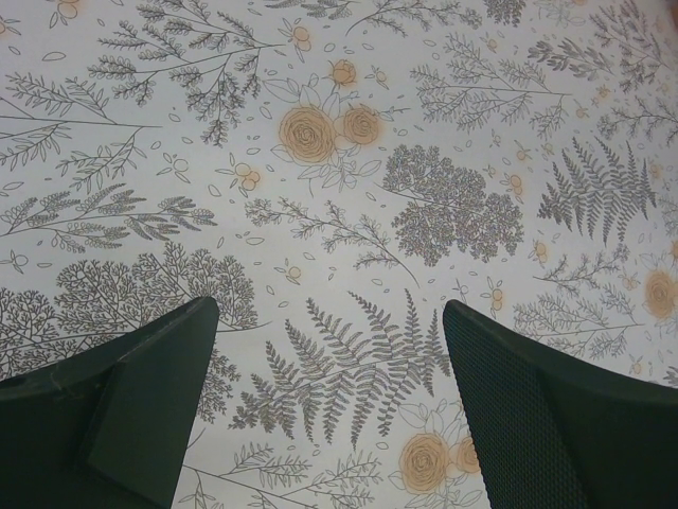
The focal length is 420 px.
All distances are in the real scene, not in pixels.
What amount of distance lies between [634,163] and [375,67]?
0.916 feet

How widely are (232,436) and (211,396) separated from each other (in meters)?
0.03

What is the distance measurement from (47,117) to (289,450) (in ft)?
0.77

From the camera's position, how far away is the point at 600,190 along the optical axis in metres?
0.37

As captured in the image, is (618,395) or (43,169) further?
(43,169)

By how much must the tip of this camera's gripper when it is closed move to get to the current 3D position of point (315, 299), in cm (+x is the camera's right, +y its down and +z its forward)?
(-0.9, 0.8, 11.9)

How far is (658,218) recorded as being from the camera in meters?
0.40

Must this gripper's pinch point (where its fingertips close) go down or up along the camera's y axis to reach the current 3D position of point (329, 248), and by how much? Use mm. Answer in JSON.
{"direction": "up", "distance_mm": 24}

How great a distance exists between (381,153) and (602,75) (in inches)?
10.27

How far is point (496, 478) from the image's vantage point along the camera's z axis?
10.1 centimetres

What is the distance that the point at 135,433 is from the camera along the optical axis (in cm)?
9.0

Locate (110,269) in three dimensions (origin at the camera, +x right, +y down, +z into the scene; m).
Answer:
(-0.121, 0.006, 0.228)

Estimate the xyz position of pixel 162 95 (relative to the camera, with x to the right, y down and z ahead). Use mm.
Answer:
(-101, -97, 247)

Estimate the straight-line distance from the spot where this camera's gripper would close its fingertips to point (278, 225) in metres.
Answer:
0.12

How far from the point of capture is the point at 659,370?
1.243 ft

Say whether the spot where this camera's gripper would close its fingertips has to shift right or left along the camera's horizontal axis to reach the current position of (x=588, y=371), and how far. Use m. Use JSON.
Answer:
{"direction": "right", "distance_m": 0.053}

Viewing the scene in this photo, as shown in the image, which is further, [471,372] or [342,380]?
[342,380]

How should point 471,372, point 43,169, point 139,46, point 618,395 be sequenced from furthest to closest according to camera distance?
point 139,46 > point 43,169 > point 471,372 > point 618,395

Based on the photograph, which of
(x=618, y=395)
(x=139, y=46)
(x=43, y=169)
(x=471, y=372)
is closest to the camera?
(x=618, y=395)

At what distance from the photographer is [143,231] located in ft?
0.77

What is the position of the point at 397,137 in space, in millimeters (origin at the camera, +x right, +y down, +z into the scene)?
(49, -88, 302)

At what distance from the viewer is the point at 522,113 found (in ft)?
1.15

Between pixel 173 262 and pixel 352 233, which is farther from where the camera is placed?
pixel 352 233

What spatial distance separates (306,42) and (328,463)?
279 millimetres

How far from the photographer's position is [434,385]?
29.3cm

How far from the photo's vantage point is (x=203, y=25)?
25.9 centimetres

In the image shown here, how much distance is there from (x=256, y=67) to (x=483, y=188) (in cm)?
19.1
